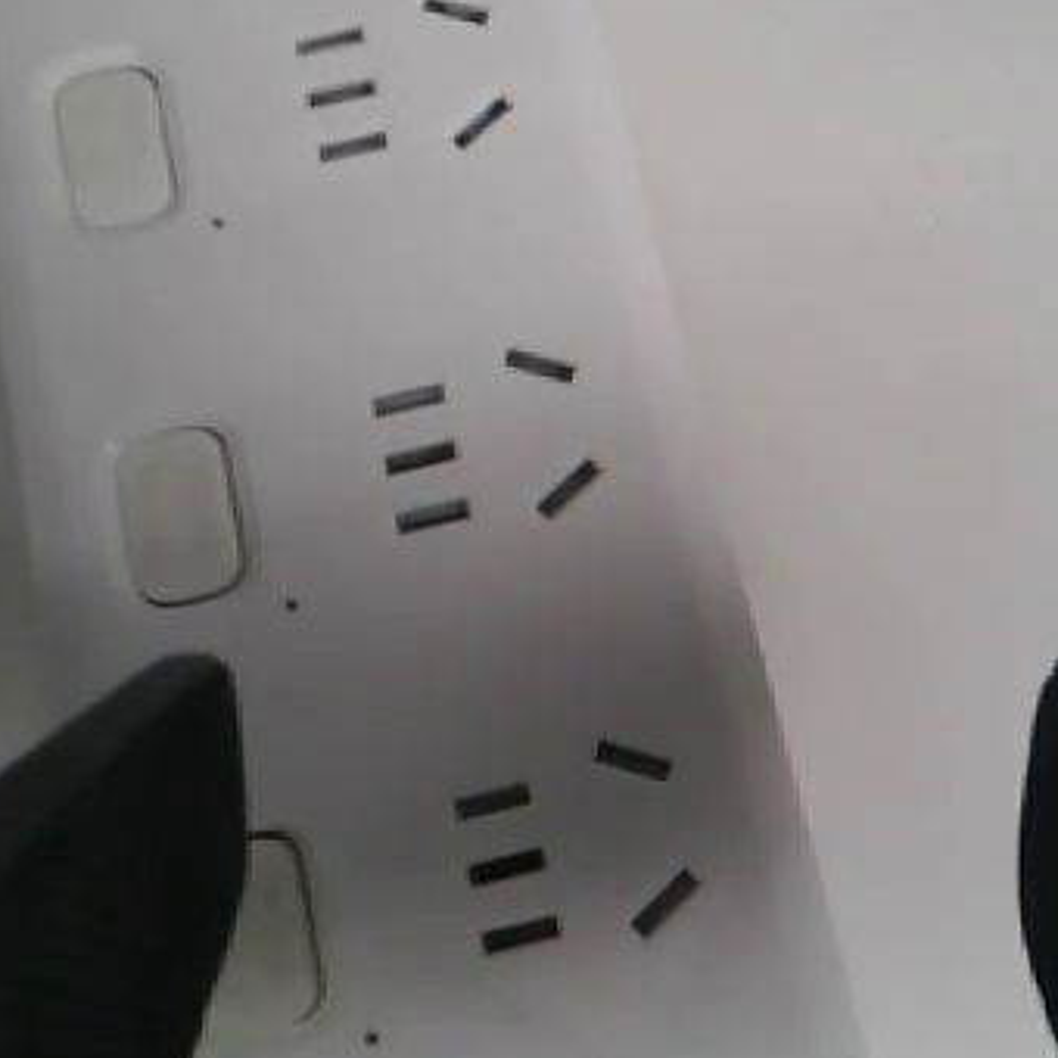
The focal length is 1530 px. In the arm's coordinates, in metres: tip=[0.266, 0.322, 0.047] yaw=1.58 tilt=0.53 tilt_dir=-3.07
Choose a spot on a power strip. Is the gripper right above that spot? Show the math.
Power strip: pixel (337, 312)
Going straight down, the gripper lands at: (634, 820)
Error right in the image ≈ -0.033 m
Error up in the image ≈ 0.052 m
Image right, in the arm's axes = (cos(yaw), sin(yaw)) = (cos(1.58), sin(1.58)) = (-0.009, 1.000)
Image up, in the arm's axes = (-sin(yaw), cos(yaw)) = (-1.000, -0.009)
Move = error right * image right + error up * image up = -0.033 * (-0.009, 1.000) + 0.052 * (-1.000, -0.009) = (-0.052, -0.033) m
Goal = tip + move = (0.266, 0.322) + (-0.052, -0.033) = (0.214, 0.289) m
Length of the move = sqrt((-0.052)^2 + (-0.033)^2) = 0.062 m
Lined up (within 0.02 m)? 0.062 >= 0.02, so no
